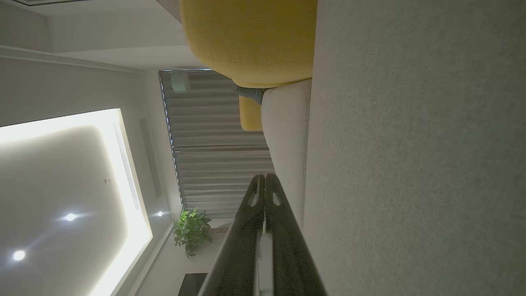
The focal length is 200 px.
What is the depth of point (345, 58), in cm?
23.5
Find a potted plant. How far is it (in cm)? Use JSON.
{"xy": [191, 230], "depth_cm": 356.1}
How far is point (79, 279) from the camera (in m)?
2.177
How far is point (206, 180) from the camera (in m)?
4.256
